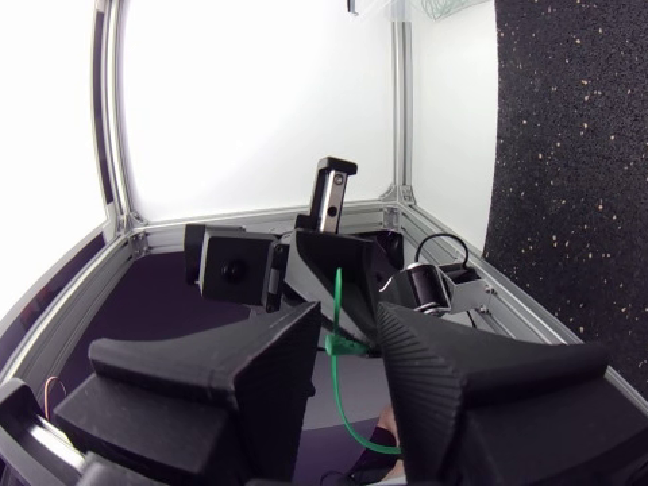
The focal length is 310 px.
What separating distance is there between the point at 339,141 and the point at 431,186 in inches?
10.12

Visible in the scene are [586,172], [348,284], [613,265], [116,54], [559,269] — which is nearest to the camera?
[348,284]

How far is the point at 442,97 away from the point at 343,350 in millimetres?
597

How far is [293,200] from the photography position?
79.0 centimetres

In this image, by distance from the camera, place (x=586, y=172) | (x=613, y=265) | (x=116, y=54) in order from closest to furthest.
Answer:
(x=613, y=265), (x=586, y=172), (x=116, y=54)

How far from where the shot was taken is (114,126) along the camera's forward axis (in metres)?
0.60

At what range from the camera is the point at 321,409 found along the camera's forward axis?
4.527 feet

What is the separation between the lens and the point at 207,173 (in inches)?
28.73

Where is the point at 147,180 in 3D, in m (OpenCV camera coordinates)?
(-0.472, -0.159, 0.709)

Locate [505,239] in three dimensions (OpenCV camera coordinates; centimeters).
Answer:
(27.3, -0.3, 40.6)

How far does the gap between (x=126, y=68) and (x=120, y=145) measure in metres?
0.20

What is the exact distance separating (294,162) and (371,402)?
1.24 m

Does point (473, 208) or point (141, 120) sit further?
point (141, 120)

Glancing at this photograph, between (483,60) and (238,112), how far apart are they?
1.819 feet

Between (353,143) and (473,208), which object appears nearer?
(473,208)

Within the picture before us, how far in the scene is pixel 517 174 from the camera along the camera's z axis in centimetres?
35.8

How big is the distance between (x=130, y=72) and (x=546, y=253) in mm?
947

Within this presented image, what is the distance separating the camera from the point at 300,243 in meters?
0.17

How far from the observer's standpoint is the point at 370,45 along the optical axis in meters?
0.65

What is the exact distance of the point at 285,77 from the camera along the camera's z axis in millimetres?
661

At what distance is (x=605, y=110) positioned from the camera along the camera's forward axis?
0.621 ft

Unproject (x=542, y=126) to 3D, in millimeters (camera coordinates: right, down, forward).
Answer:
(269, -145, 292)

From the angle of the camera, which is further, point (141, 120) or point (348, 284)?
point (141, 120)
